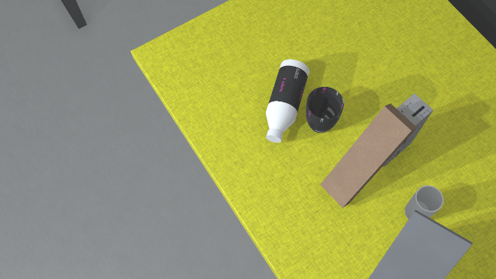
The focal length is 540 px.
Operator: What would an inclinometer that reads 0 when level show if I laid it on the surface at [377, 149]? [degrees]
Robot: 54°.
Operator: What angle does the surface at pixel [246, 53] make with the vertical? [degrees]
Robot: 90°.
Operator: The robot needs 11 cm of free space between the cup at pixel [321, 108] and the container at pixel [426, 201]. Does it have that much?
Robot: Yep.
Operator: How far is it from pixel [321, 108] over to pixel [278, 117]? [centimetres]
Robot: 10 cm.
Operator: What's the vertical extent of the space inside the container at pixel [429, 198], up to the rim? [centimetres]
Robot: 7 cm.
